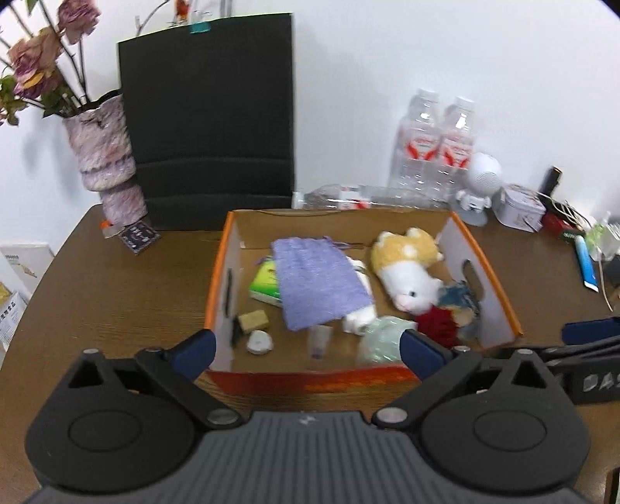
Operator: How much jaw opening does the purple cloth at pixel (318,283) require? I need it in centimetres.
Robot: 9.2
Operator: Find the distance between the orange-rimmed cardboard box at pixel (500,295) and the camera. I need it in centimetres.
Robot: 28.5
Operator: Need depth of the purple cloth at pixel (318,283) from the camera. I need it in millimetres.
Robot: 339
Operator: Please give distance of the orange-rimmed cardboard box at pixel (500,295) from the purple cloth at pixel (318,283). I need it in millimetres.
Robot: 220
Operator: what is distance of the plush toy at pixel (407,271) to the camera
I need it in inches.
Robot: 13.2
